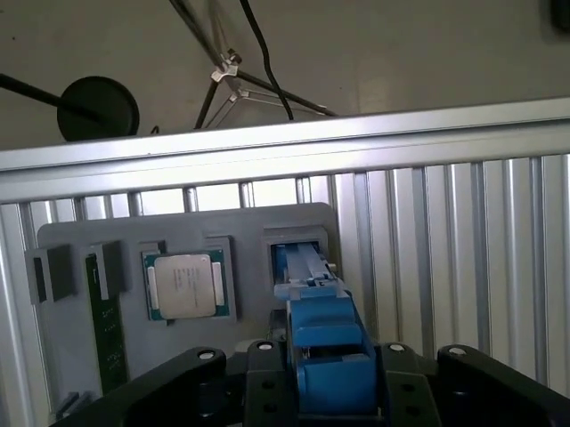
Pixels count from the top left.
### Width of the small square white-topped chip please. Use m. Just the number.
0.037

### I'd like the distance from the camera to the small square white-topped chip. Use m. Just the number.
0.228

